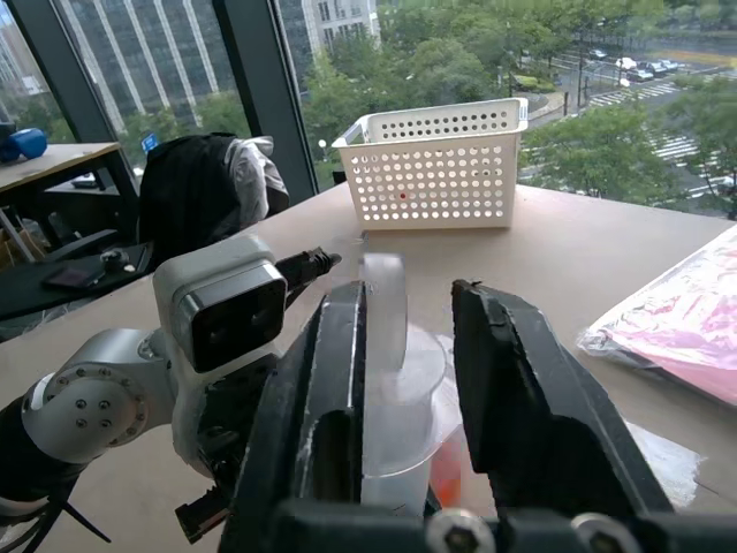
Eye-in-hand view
> Okay, the point at x=355, y=343 versus the point at x=484, y=265: which one's closer to the camera?
the point at x=355, y=343
> I want to know how far the point at x=492, y=310 is from the camera. [mm]
79 mm
> Guess how far the point at x=100, y=300 is from the lens. [mm]
652 mm
> How far away from the viewer does the point at x=111, y=319 sit, in mm?
598 mm
> For this image, determine the depth of the point at x=428, y=230. [mm]
638 mm
> Tell me the distance between the point at x=428, y=230 and the point at x=621, y=355. [mm]
323 mm
